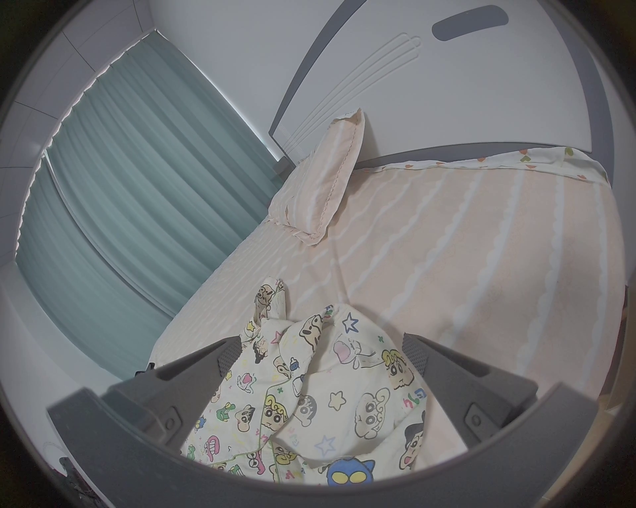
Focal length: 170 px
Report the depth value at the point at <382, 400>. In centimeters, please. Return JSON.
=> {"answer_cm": 12.0}
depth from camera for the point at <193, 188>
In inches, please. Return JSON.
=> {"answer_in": 46.2}
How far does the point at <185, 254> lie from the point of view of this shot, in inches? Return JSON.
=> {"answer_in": 49.9}
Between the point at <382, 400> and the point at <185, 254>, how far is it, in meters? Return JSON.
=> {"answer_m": 1.670}
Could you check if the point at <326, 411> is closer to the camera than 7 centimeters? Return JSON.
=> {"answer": false}
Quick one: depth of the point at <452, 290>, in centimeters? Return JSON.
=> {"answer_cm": 16.5}
